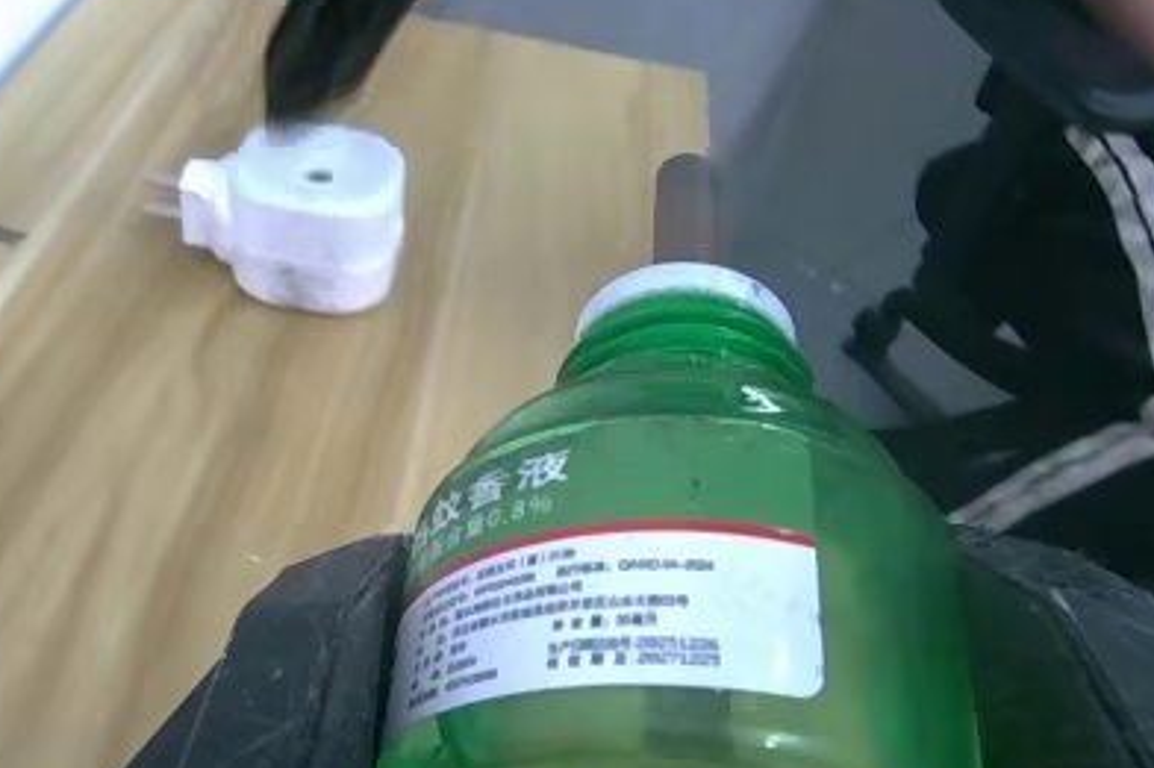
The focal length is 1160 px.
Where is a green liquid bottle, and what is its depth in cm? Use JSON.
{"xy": [681, 713], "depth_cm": 6.5}
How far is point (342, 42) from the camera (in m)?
0.304
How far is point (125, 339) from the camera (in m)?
0.373
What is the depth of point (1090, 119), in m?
0.830
